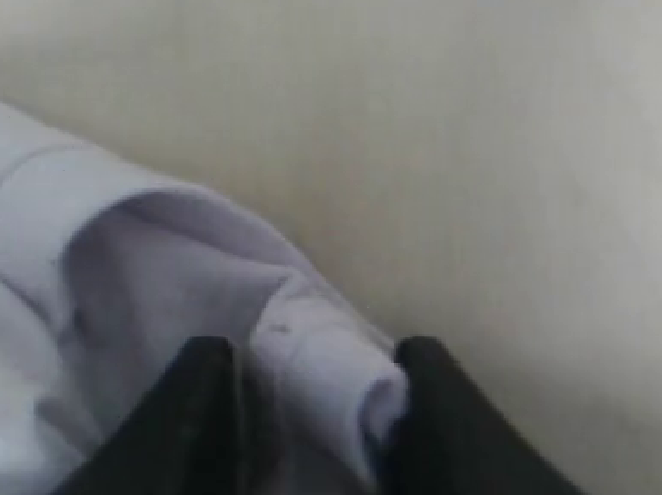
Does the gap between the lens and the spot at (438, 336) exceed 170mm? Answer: no
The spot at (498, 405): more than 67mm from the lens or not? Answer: yes
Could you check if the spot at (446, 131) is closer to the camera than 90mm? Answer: no
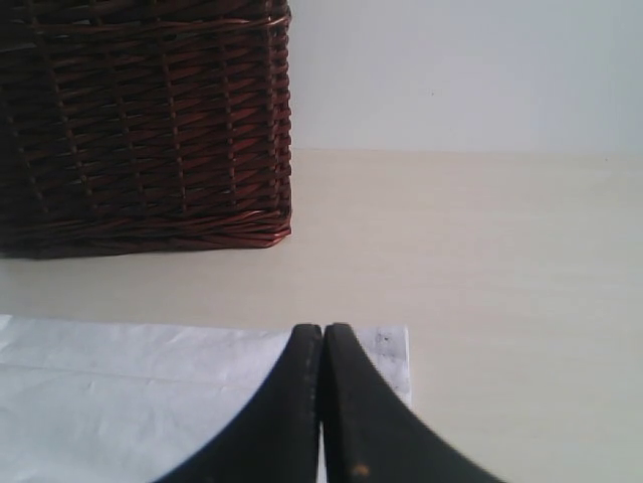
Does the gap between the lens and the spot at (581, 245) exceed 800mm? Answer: no
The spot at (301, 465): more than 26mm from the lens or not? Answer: yes
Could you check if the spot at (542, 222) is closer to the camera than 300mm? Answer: no
